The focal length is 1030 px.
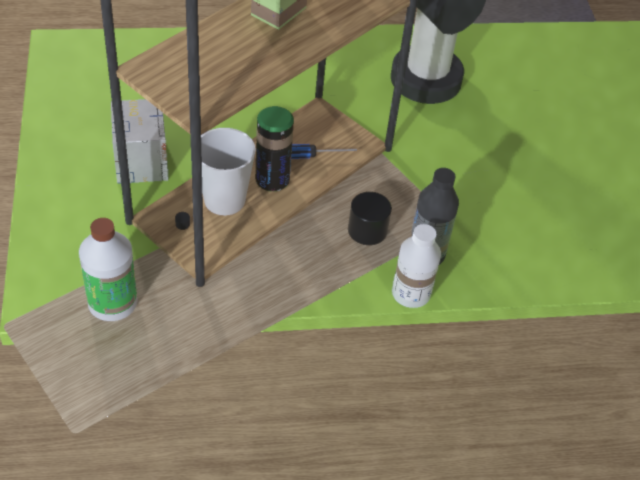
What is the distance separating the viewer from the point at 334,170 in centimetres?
160.6

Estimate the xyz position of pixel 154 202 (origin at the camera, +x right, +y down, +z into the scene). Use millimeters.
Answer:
(-247, -56, 1538)

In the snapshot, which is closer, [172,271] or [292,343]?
[172,271]

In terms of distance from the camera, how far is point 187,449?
7.654 ft

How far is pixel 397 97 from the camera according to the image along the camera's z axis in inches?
61.56

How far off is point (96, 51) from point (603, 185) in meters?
0.873

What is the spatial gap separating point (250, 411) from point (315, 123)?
0.955 meters

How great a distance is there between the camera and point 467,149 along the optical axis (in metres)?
1.670

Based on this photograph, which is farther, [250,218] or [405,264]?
[250,218]

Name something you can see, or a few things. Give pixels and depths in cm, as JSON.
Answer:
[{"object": "cylinder", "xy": [369, 218], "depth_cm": 148.6}, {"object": "can", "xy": [274, 148], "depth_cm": 149.2}]

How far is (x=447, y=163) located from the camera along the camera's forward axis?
5.401 feet

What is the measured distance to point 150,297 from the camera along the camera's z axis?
4.711ft

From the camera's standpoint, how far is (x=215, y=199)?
1501 mm

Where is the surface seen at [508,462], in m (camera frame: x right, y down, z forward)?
(0.433, 0.511, 2.369)

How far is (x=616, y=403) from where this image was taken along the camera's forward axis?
8.177 feet

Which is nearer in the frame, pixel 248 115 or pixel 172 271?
pixel 172 271

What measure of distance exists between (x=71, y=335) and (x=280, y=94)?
568 mm

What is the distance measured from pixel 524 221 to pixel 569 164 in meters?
0.156
